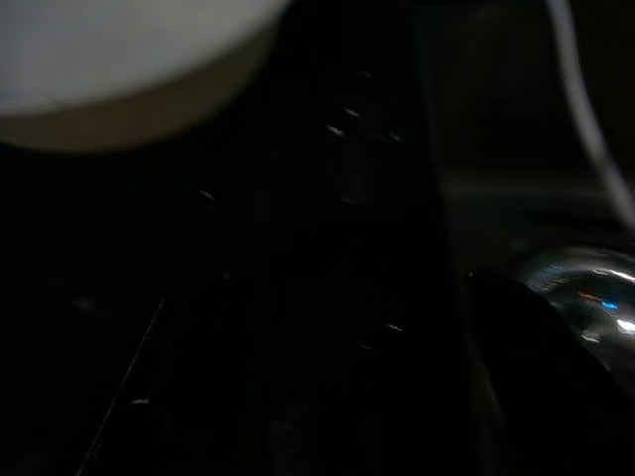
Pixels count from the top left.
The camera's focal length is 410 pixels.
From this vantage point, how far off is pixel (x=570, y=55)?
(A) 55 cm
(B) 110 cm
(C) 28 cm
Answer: C
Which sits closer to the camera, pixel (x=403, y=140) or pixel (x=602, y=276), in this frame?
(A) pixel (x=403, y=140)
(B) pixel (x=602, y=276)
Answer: A
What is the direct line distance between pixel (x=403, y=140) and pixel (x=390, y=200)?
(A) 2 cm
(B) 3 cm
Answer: B
